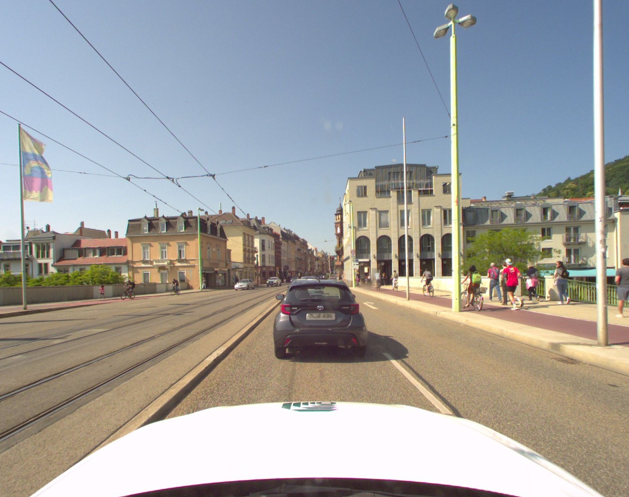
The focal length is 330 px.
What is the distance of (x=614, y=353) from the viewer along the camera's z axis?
555cm

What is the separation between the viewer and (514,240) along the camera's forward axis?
1466 inches

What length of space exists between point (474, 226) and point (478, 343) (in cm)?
4233

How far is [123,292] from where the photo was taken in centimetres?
3222

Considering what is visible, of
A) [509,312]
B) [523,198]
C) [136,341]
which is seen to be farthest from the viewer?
[523,198]

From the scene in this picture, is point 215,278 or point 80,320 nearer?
point 80,320

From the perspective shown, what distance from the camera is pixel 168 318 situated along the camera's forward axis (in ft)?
40.3

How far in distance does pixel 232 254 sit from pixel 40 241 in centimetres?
3058

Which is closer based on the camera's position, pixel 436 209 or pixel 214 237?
pixel 436 209

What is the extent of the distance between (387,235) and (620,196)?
28.9 metres

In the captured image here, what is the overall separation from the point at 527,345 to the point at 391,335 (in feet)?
9.63

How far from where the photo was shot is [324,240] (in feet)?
232

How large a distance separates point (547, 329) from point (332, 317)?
5552mm

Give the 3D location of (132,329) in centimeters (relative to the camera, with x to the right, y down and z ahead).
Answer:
(-551, 241, 968)

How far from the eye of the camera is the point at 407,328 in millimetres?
9575

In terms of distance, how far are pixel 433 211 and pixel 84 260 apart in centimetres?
5133

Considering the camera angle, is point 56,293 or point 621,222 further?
point 621,222

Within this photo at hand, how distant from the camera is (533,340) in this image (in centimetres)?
720

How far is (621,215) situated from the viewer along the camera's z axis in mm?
42764

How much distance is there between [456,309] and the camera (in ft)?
40.0

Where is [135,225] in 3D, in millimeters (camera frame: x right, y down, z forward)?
(-26557, -3354, 48860)

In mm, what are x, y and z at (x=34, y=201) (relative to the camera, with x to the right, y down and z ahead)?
(-15421, -2520, 18059)

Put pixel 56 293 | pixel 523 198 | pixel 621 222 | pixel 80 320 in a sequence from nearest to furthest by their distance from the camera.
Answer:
pixel 80 320
pixel 56 293
pixel 621 222
pixel 523 198
